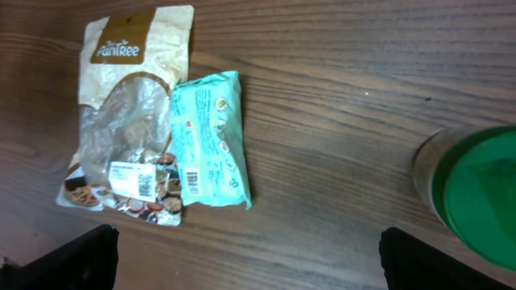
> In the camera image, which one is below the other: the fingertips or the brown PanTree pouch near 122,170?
the fingertips
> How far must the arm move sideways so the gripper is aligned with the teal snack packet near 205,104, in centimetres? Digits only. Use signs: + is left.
4.5
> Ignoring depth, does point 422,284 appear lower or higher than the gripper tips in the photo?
lower
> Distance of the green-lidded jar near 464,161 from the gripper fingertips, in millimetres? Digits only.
104
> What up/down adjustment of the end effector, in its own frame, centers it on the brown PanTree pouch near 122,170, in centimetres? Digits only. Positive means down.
6.6
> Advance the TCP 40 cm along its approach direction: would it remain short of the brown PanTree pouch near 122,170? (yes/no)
no
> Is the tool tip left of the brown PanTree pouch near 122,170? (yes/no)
no
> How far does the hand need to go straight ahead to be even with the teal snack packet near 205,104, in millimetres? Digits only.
150
